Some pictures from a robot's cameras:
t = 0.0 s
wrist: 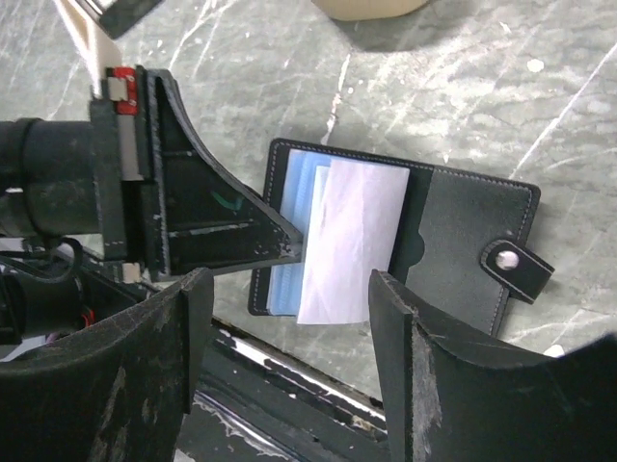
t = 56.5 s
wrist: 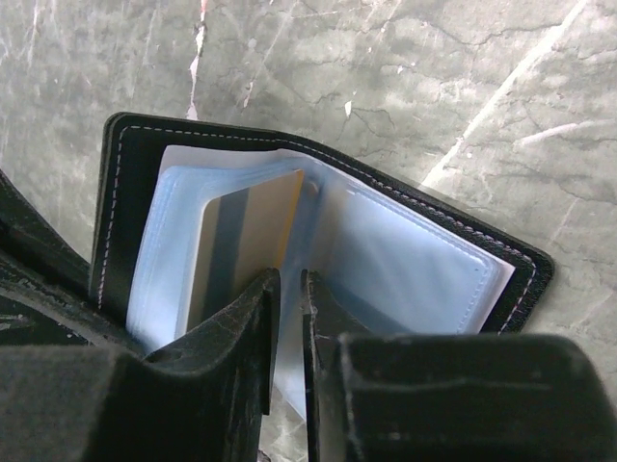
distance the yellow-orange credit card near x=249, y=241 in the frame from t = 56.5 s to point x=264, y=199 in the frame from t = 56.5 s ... 1.4 cm
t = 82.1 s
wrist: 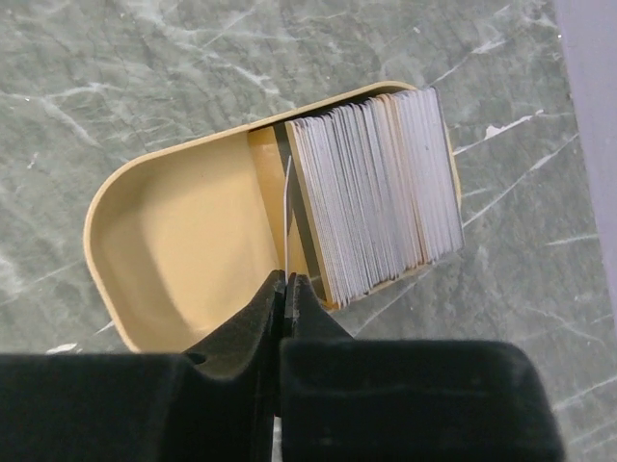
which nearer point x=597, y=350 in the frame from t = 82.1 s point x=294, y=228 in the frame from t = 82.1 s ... Point x=294, y=228 in the frame from t = 82.1 s
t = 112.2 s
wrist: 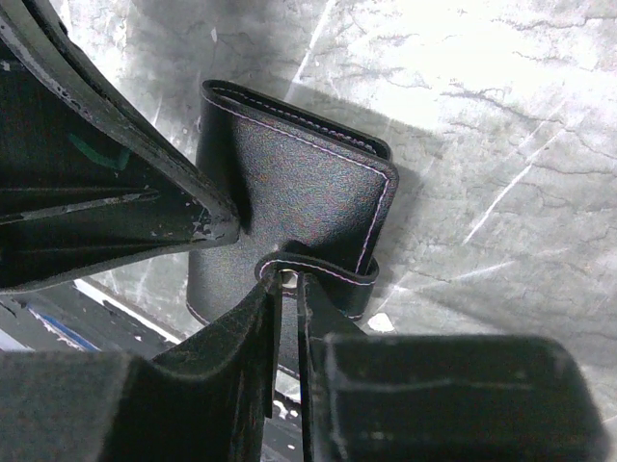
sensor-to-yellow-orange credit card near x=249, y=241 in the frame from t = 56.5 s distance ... 13.2 cm
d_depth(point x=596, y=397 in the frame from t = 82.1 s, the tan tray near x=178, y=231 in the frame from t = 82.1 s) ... 17.7 cm
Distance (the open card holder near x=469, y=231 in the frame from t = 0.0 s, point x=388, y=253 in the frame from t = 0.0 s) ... 4.8 cm
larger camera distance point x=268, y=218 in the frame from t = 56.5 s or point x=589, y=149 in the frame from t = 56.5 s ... Point x=268, y=218 in the frame from t = 56.5 s
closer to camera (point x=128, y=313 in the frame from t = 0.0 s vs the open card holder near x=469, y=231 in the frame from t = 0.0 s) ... Point x=128, y=313 in the frame from t = 0.0 s
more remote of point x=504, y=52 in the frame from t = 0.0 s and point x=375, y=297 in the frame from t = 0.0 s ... Point x=504, y=52 in the frame from t = 0.0 s
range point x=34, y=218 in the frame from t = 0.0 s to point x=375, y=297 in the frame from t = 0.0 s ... 15.8 cm
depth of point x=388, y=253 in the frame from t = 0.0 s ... 25.5 cm
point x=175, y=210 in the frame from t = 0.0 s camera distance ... 20.9 cm
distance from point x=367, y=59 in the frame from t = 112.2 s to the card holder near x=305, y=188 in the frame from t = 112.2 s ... 4.4 cm
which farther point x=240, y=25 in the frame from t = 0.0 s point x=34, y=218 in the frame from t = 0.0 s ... Point x=240, y=25 in the frame from t = 0.0 s
